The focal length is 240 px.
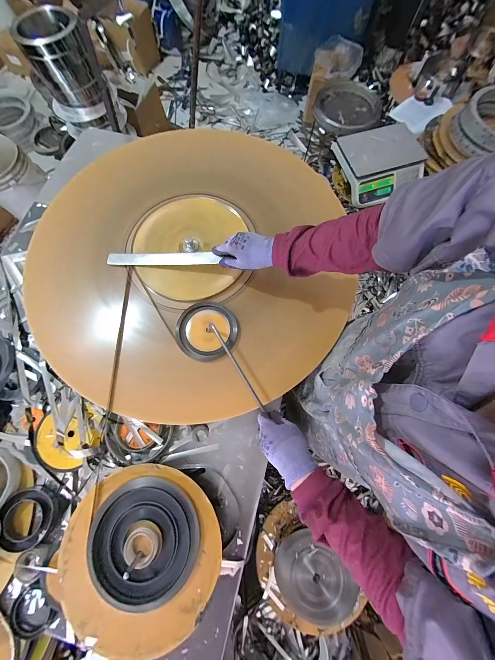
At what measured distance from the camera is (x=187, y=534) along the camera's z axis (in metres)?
0.45

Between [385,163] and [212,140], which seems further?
[385,163]

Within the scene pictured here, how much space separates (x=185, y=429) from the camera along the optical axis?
546mm

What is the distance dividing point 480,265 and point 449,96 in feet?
6.21

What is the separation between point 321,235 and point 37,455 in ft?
2.40

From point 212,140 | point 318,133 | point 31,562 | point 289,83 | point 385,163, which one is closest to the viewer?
point 31,562

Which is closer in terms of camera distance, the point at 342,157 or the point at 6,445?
the point at 6,445

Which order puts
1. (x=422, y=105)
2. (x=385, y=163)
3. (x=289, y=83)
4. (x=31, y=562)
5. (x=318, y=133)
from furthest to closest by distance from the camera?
1. (x=289, y=83)
2. (x=318, y=133)
3. (x=422, y=105)
4. (x=385, y=163)
5. (x=31, y=562)

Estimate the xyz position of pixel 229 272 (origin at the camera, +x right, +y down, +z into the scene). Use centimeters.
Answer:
(-4.4, -13.9, 57.0)

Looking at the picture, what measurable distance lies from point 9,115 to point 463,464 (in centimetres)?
301.1

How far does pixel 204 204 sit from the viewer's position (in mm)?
612

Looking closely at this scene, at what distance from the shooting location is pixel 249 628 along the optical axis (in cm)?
76.7

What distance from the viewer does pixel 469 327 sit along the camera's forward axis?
0.615 feet

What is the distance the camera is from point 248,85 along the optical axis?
6.503 ft

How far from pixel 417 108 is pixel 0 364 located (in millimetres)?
2092

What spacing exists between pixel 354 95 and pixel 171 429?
70.86 inches

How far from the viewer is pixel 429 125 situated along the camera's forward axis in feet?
3.75

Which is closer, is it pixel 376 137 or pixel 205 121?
pixel 376 137

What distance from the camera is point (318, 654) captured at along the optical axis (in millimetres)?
763

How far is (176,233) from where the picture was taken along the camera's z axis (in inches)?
23.66

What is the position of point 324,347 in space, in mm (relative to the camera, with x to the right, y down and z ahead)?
(175, 39, 537)

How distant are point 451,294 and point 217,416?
43.1cm

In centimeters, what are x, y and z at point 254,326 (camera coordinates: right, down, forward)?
(1.7, -0.9, 55.4)
